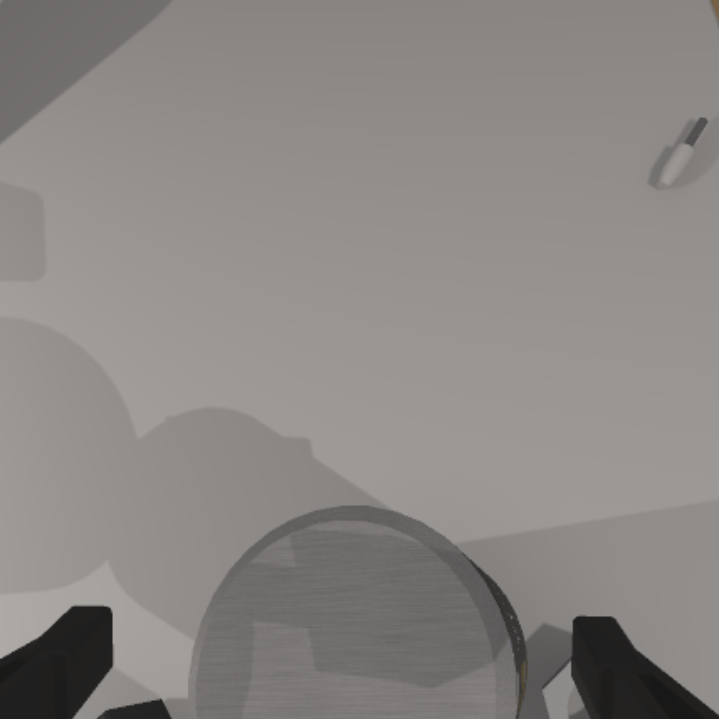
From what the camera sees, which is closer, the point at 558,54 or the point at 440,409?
the point at 440,409

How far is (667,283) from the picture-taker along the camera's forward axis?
0.267 meters

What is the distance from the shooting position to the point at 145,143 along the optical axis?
0.372 m

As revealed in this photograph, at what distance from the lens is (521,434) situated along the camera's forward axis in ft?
0.854

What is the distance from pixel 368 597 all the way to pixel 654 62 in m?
0.288

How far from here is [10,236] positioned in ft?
1.216

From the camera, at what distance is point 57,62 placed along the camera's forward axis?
41.6cm

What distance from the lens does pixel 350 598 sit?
14.7cm

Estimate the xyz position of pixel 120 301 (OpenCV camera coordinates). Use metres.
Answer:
(-0.119, -0.029, 0.335)

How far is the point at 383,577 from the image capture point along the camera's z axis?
147 millimetres

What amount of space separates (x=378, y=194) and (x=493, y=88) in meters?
0.080

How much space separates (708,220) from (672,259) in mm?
24

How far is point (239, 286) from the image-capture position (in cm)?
32.0

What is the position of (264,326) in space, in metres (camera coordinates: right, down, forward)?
(-0.044, -0.015, 0.309)

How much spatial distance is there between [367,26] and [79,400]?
9.82 inches
